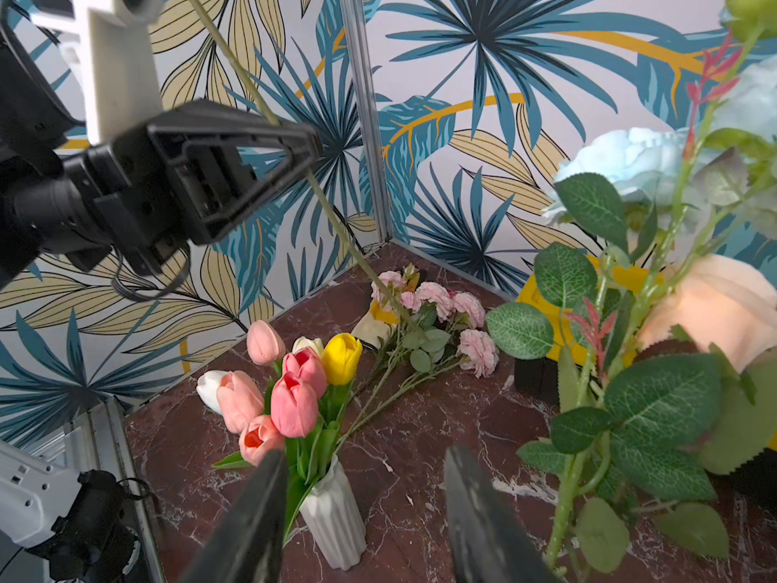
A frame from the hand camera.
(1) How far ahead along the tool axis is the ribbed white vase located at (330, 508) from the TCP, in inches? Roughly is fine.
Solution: about 7in
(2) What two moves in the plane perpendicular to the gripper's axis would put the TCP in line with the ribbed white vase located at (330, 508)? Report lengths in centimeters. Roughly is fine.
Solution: 4cm left / 31cm down
